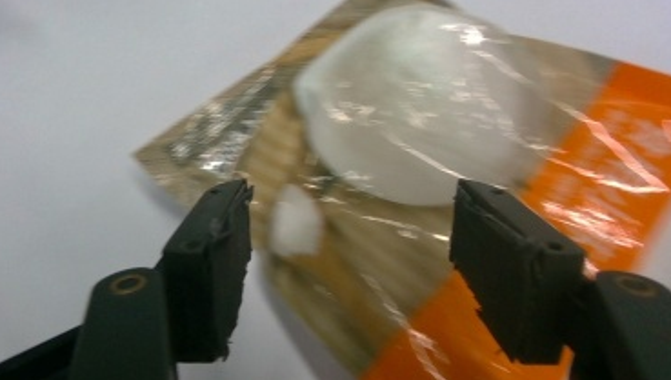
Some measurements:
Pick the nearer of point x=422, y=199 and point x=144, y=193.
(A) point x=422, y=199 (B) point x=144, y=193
A
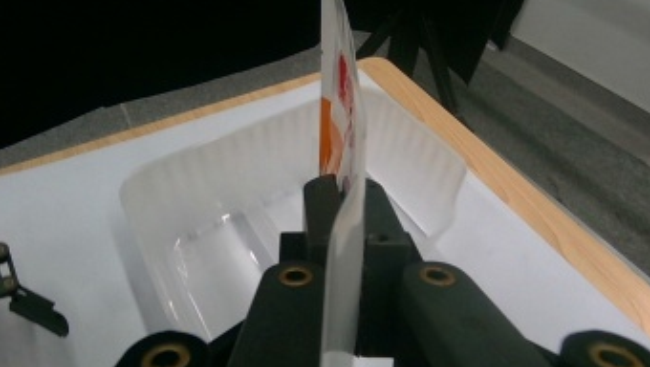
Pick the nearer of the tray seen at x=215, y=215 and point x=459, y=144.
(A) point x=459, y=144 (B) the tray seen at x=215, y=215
B
